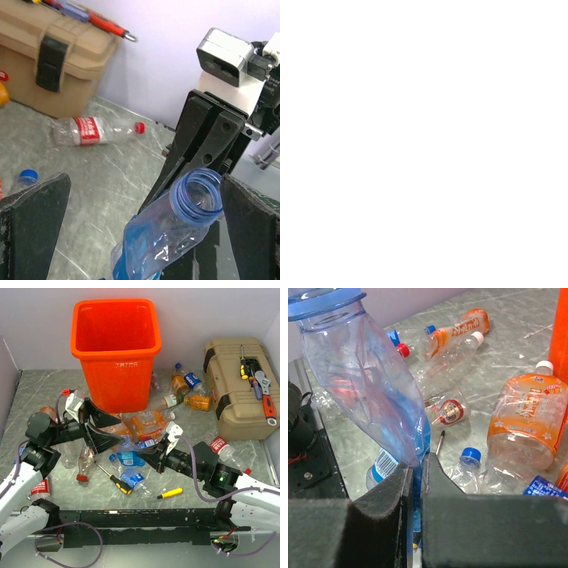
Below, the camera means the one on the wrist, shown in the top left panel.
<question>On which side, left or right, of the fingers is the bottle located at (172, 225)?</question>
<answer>right</answer>
